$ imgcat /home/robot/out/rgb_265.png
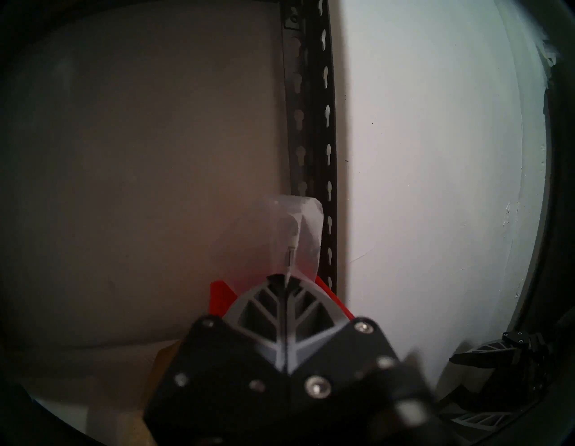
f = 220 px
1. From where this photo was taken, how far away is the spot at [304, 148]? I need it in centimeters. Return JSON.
{"estimate_cm": 23.6}
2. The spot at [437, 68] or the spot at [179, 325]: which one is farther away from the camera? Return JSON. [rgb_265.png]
{"estimate": "spot at [437, 68]"}
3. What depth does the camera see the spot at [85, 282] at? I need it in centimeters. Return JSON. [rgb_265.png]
{"estimate_cm": 20.3}
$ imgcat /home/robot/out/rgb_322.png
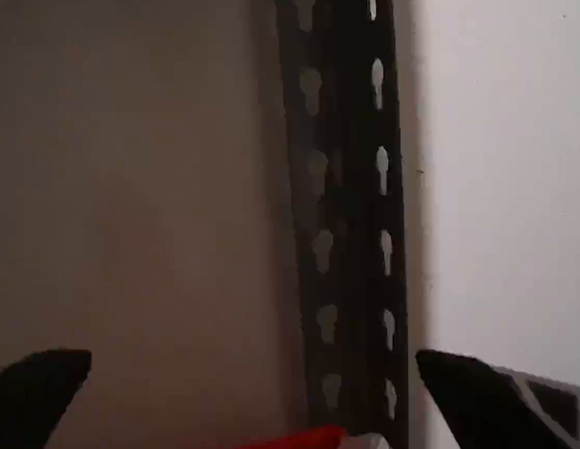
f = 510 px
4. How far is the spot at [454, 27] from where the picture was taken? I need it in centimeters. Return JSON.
{"estimate_cm": 27.7}
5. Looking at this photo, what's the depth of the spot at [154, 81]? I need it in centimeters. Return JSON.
{"estimate_cm": 22.0}
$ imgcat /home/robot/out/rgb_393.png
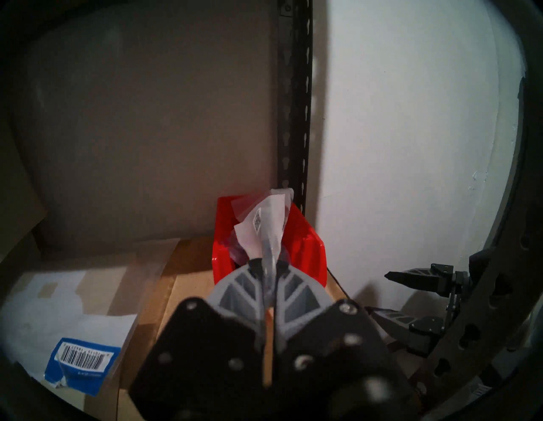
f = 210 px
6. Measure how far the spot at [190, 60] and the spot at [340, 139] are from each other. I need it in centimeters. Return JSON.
{"estimate_cm": 26.6}
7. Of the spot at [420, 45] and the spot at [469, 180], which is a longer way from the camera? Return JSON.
{"estimate": "spot at [469, 180]"}
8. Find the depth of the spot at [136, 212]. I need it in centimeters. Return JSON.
{"estimate_cm": 31.7}
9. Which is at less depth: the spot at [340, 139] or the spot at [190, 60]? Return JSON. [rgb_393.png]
{"estimate": "spot at [190, 60]"}
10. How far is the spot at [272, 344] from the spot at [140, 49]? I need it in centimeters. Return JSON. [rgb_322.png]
{"estimate_cm": 15.7}
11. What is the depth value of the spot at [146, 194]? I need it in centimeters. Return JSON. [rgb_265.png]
{"estimate_cm": 20.8}
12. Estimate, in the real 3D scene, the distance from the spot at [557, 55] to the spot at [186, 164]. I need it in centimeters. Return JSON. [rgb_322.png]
{"estimate_cm": 24.1}
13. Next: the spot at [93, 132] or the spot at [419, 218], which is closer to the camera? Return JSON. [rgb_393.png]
{"estimate": "spot at [93, 132]"}
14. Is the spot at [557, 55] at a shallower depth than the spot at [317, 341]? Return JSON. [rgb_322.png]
{"estimate": false}
